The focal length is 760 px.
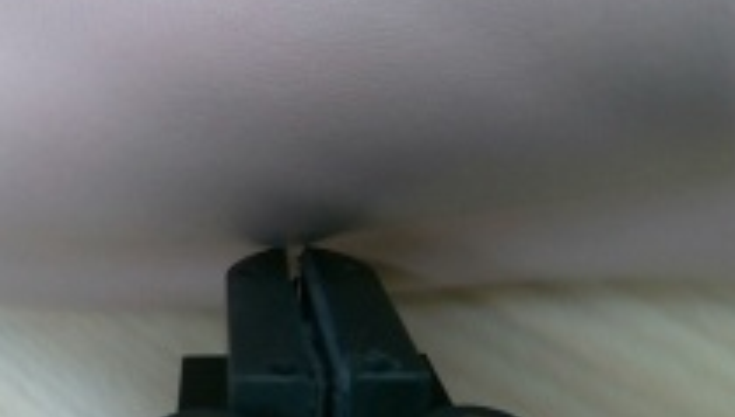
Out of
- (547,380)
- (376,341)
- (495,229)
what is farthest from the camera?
(547,380)

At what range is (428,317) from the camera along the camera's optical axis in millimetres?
133

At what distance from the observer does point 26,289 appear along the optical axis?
0.122 metres

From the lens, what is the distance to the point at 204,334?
127 millimetres

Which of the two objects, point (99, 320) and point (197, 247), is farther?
point (99, 320)

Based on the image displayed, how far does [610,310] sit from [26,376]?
105 millimetres

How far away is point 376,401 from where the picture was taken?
7.7 centimetres

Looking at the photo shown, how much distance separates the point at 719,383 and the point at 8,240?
126 millimetres

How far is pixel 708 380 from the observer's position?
5.79 inches

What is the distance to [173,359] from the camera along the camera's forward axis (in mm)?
128

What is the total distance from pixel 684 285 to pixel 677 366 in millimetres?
15

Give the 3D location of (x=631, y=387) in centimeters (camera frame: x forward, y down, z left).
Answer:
(14.4, 3.2, -4.6)

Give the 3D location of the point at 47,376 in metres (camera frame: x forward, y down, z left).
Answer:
(0.124, 0.029, 0.055)

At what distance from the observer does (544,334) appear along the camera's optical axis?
14.2 centimetres

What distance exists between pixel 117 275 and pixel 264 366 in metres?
0.051

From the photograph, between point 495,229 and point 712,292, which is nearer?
point 495,229

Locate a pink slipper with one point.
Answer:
(330, 29)

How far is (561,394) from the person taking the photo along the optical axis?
14.1 cm
